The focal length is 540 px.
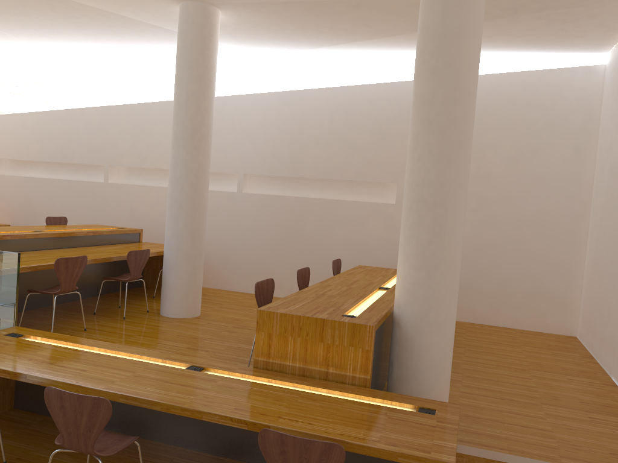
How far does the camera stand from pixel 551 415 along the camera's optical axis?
11.9ft

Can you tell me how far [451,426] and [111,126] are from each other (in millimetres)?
6919

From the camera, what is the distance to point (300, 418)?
8.76ft

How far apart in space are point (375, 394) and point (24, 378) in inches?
78.1

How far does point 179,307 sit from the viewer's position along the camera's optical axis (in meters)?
5.60

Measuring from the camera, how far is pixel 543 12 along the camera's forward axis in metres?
4.83

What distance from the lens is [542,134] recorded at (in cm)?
625

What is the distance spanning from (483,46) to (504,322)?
3228mm

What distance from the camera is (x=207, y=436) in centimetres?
349

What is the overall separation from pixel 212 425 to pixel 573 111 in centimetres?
525

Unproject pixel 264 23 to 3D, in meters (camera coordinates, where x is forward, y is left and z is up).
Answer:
(5.91, 0.49, 2.29)

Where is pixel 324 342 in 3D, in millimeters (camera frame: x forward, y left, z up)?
(3292, -95, -681)

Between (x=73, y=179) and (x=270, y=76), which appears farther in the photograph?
(x=73, y=179)

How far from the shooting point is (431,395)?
11.7ft

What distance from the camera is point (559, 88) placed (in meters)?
6.18

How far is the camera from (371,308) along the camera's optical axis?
3704 millimetres

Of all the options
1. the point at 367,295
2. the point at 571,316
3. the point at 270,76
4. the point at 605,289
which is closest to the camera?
the point at 367,295

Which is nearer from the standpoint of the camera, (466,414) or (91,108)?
(466,414)

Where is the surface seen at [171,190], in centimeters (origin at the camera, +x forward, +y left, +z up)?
(558, 143, 43)

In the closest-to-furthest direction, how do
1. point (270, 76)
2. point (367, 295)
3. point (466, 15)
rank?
point (466, 15) < point (367, 295) < point (270, 76)

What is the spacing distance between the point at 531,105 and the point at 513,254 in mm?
1771

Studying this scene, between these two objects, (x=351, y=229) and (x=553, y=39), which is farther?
(x=351, y=229)

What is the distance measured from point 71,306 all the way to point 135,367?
115 inches
